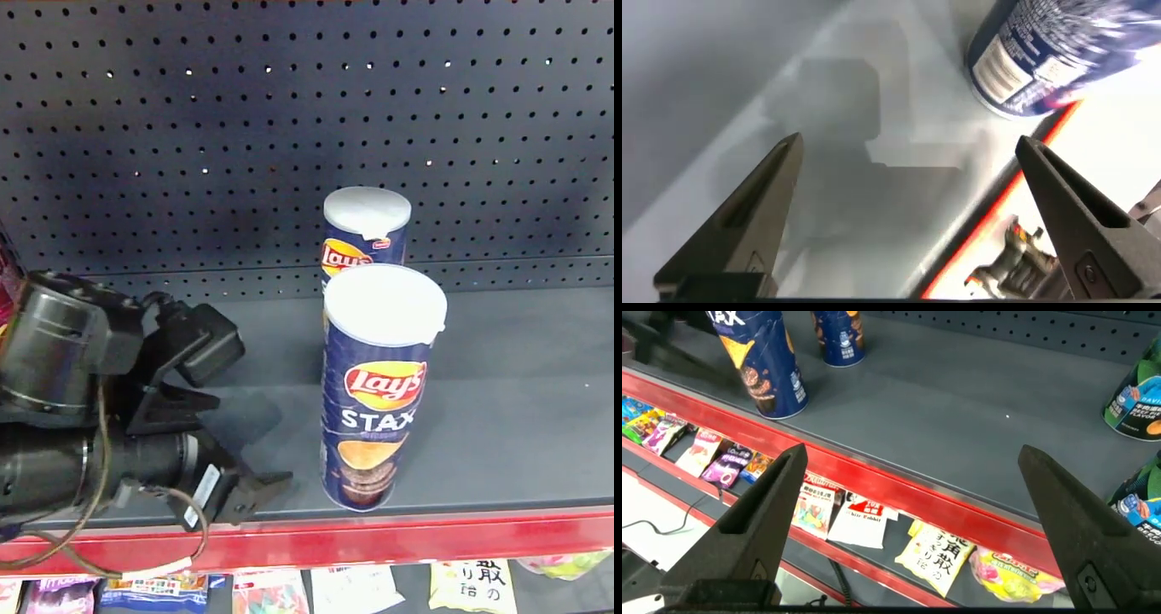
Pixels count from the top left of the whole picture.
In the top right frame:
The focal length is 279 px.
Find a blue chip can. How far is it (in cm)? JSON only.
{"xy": [1051, 55], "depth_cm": 10.0}
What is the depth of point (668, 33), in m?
0.175
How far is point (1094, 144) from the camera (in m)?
0.167
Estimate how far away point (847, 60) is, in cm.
17.3
